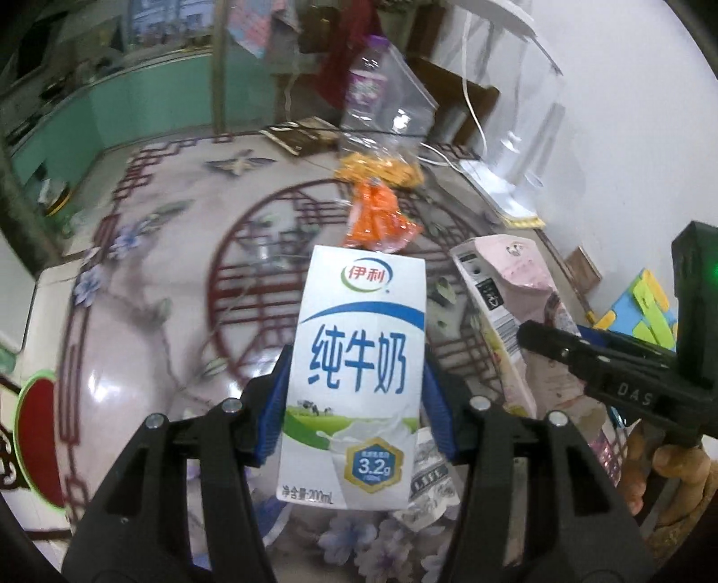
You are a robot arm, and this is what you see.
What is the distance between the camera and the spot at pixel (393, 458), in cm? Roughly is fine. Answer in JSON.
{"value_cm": 9}
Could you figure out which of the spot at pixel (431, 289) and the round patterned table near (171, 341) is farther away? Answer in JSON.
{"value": "spot at pixel (431, 289)"}
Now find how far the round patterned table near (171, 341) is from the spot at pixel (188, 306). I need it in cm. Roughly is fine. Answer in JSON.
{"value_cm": 5}
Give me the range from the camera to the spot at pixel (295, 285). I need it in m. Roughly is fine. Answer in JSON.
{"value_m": 0.32}
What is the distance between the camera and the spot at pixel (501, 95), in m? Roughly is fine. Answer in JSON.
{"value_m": 0.55}
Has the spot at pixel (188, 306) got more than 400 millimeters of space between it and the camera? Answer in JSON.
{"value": false}
